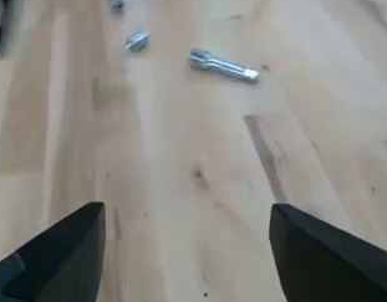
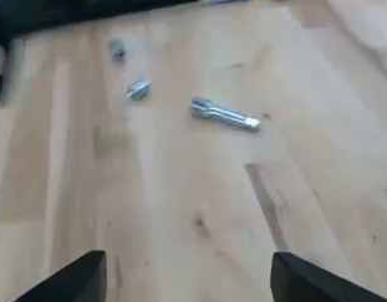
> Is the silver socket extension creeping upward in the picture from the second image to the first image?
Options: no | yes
yes
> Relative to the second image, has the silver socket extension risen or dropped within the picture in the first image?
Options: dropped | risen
risen
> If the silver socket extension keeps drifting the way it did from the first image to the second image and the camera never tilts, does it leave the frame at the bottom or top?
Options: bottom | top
bottom
